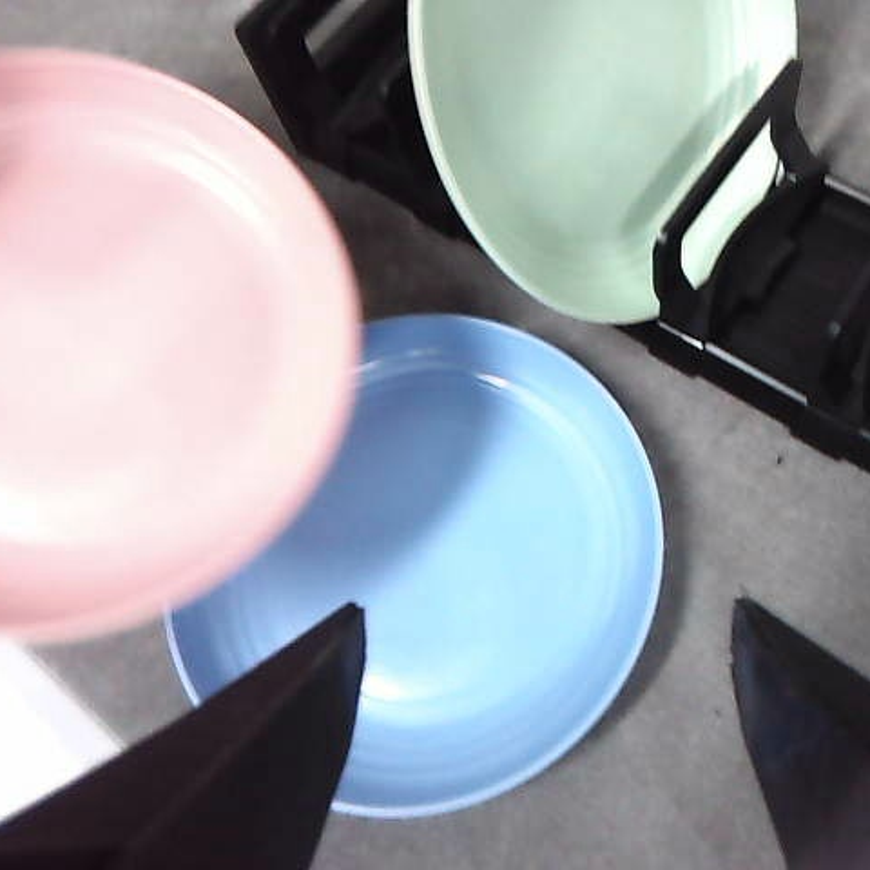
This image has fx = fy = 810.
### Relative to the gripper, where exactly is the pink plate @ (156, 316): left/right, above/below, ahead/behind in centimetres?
left by 14.1 cm, up by 0.4 cm and forward by 18.9 cm

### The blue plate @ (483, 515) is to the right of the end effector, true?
no

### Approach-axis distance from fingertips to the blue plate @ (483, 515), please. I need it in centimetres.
20.4 cm

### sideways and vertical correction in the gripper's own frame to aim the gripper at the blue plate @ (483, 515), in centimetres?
left by 2.6 cm and down by 8.5 cm

